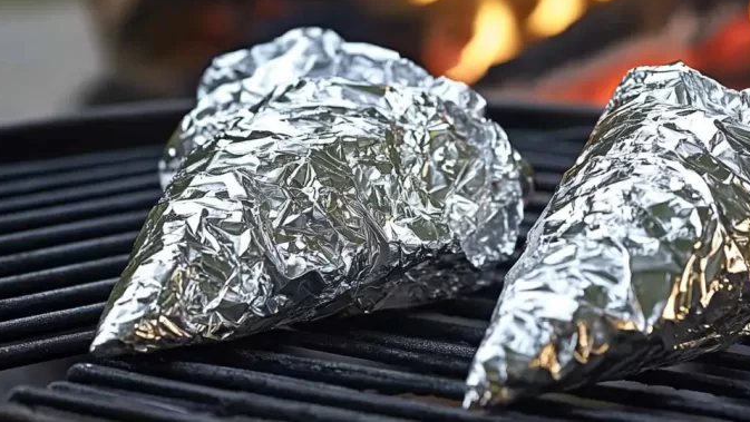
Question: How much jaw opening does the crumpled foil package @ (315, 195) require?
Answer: About 9.4 cm.

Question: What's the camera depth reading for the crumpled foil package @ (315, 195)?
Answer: 53.4 cm, roughly.

